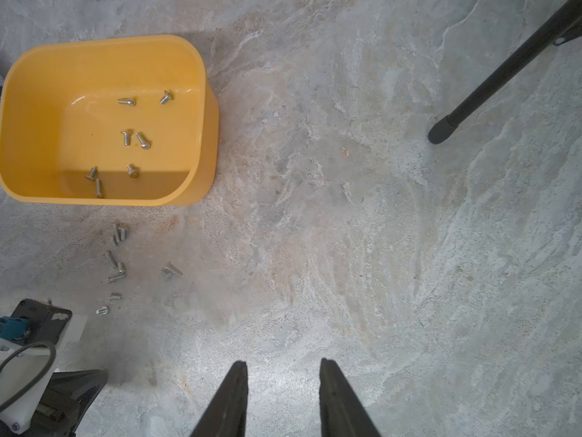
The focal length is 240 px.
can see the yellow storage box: Yes
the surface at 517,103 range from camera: 10.6 inches
